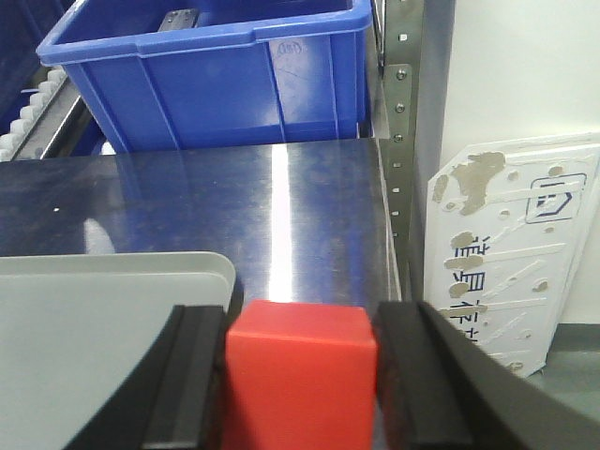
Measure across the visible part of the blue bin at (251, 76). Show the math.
Real size ≈ 31.6 cm
Endpoints: (69, 76), (364, 76)
Size in the image = 364 - 69 = 295 px
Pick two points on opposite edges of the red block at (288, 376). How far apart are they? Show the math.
Real size ≈ 3.2 cm
Endpoints: (227, 374), (374, 379)
Size in the image = √((374 - 227)² + (379 - 374)²) = 147 px
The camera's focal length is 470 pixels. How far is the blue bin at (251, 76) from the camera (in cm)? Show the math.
Depth = focal length · real size / size in the image = 470 · 31.6 / 295 = 50.3 cm
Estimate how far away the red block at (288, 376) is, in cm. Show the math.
Depth = focal length · real size / size in the image = 470 · 3.2 / 147 = 10.2 cm
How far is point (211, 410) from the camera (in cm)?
8.3
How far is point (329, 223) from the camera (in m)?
0.428
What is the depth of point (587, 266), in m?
0.979
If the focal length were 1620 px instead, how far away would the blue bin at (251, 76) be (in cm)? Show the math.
Depth = focal length · real size / size in the image = 1620 · 31.6 / 295 = 173.5 cm
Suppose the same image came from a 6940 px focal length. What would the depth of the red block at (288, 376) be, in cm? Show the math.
Depth = focal length · real size / size in the image = 6940 · 3.2 / 147 = 151.1 cm
